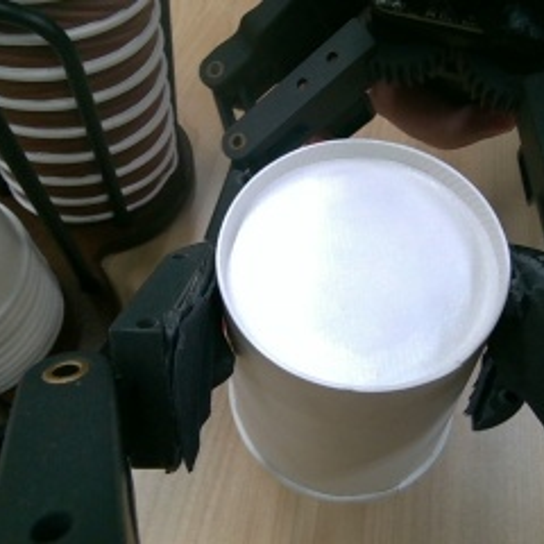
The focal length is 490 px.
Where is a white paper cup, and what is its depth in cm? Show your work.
Pixel: (363, 248)
Opposite edges: (219, 261), (471, 369)
Apparent span = sqrt((471 - 219)^2 + (369 - 261)^2) = 274 px
True span: about 4.8 cm
Distance = focal length * true span / apparent span = 490 * 4.8 / 274 = 8.6 cm
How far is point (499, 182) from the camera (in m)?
0.306
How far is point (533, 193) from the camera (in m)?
0.118
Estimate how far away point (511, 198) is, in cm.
29.9
